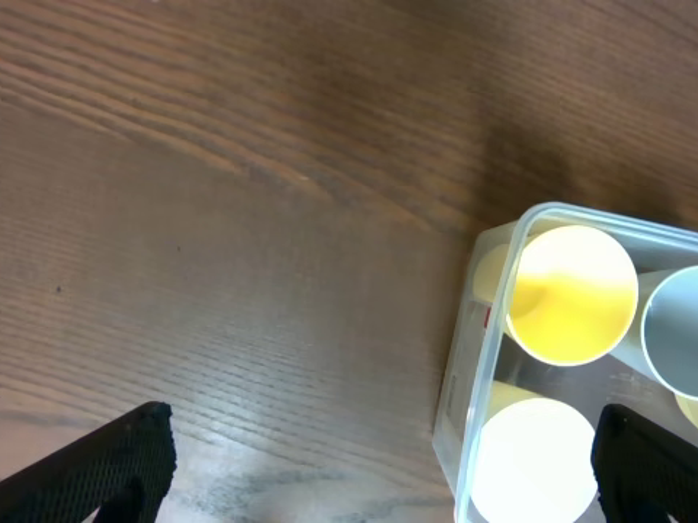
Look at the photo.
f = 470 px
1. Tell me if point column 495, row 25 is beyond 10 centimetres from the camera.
Yes
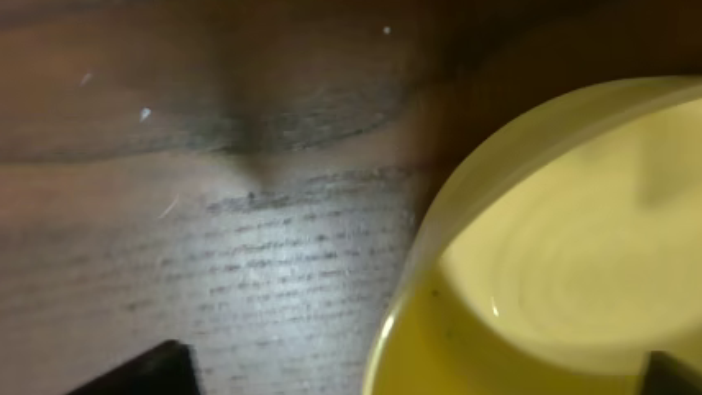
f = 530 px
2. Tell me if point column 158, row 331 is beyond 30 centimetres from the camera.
No
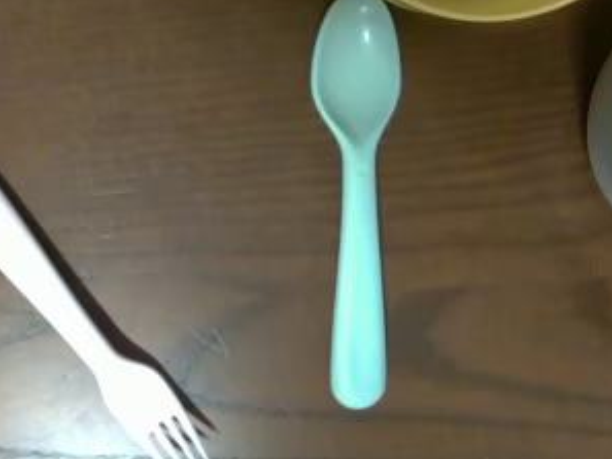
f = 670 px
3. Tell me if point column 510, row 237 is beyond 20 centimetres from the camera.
Yes
